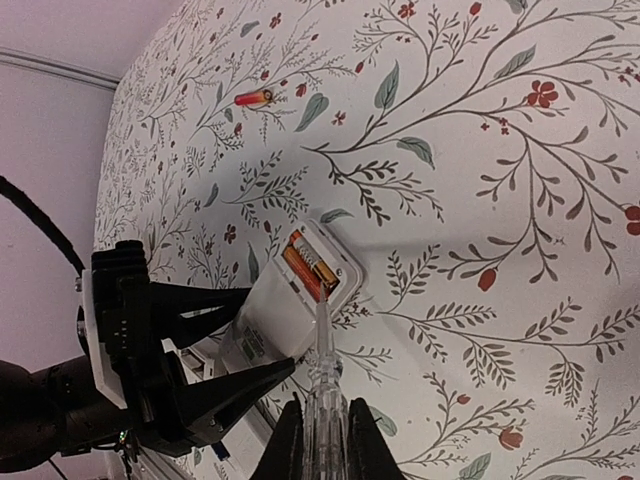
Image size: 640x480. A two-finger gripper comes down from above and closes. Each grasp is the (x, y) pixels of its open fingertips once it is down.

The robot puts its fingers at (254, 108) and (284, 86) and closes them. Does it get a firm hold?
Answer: No

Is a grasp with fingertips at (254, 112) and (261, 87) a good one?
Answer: Yes

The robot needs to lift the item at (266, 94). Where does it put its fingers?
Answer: [[250, 116], [259, 83]]

